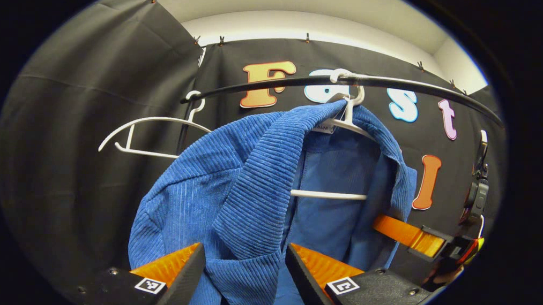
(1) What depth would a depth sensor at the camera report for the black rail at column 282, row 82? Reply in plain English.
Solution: The distance between the lens and the black rail at column 282, row 82 is 25.6 cm.
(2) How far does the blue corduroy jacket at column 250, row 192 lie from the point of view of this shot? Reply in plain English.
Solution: The distance between the camera and the blue corduroy jacket at column 250, row 192 comes out to 12.8 cm.
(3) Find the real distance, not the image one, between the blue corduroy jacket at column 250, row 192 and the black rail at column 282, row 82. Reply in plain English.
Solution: The segment joining the blue corduroy jacket at column 250, row 192 and the black rail at column 282, row 82 has a length of 21.1 cm.
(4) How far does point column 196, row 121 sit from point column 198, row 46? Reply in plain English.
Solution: Between point column 198, row 46 and point column 196, row 121, the distance is 63.7 cm.
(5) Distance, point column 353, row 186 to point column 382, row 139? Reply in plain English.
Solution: The distance of point column 353, row 186 from point column 382, row 139 is about 8.0 cm.
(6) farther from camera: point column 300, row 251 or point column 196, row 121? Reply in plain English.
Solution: Comparing point column 196, row 121 and point column 300, row 251, the more distant object is point column 196, row 121.
